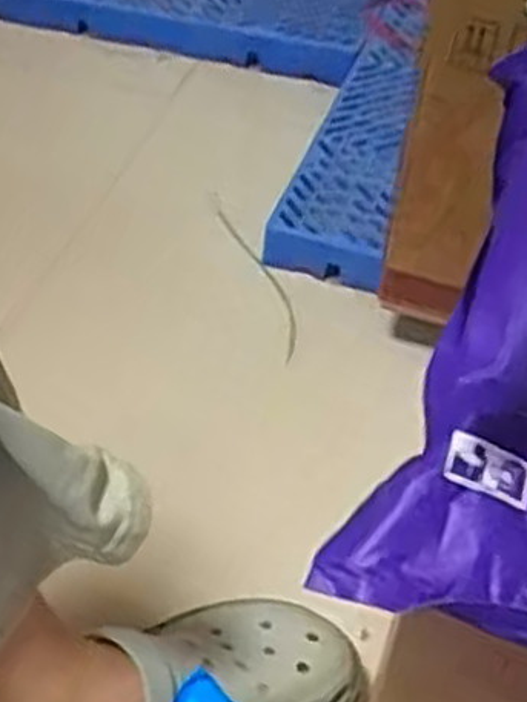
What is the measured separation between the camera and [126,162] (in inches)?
50.74

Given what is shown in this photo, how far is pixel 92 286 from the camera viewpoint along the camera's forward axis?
4.364 ft

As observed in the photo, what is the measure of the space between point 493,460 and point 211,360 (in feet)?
2.61

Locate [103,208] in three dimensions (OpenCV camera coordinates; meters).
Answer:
(-0.199, -0.176, 1.315)

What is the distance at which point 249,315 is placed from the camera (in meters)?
1.21

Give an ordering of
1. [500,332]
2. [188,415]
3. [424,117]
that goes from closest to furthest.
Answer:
[500,332] < [424,117] < [188,415]

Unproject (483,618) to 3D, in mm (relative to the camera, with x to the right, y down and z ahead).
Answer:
(89, 110, 451)

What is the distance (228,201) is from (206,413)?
0.818ft

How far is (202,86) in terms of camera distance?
49.90 inches

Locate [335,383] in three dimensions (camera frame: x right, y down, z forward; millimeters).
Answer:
(72, 35, 1130)

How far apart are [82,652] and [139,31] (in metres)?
0.88

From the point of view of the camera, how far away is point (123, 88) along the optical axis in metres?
1.28

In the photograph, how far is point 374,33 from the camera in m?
1.23

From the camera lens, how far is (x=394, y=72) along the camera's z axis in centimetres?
120.7

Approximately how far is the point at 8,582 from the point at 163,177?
77.7cm

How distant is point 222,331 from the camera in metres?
1.23

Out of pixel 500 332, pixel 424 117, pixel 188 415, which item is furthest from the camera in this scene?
pixel 188 415

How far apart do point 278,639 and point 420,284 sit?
1.135ft

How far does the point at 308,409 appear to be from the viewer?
117.2 centimetres

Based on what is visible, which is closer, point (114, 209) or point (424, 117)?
point (424, 117)

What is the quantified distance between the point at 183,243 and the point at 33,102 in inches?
10.77

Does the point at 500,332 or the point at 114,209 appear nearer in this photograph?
the point at 500,332
